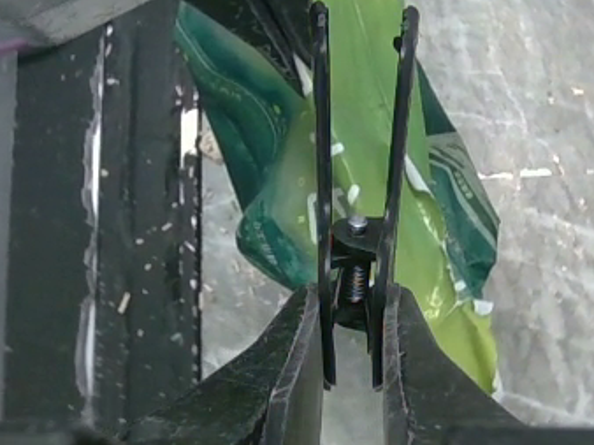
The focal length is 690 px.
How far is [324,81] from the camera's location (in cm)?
14.7

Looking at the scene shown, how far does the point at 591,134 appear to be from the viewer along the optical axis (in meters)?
0.40

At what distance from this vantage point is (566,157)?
401mm

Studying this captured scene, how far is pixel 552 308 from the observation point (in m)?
0.39

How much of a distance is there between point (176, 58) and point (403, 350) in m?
0.38

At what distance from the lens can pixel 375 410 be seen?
1.290 feet

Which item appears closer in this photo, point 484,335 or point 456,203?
point 484,335

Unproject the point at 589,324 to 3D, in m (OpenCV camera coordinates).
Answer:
(0.169, 0.059, 0.382)

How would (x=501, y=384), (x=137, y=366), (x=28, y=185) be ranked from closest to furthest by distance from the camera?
(x=501, y=384) → (x=137, y=366) → (x=28, y=185)

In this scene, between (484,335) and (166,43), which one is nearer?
(484,335)

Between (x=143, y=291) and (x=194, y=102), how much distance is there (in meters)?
0.12

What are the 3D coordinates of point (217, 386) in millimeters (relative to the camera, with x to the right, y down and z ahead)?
(-10, 22, 94)

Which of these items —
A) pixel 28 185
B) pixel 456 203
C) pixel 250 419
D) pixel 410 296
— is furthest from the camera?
pixel 28 185

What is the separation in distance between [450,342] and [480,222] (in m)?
0.13

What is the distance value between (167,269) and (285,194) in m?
0.17

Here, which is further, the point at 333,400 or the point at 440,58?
the point at 440,58

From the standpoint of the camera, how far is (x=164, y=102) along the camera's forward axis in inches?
17.63

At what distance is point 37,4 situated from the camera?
109 millimetres

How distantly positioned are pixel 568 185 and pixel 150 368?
0.27m

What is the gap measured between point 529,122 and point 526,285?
10.0 centimetres

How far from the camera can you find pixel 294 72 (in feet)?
0.81

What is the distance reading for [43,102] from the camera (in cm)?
45.7

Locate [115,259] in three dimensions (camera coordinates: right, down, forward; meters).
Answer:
(-0.108, 0.022, 0.432)
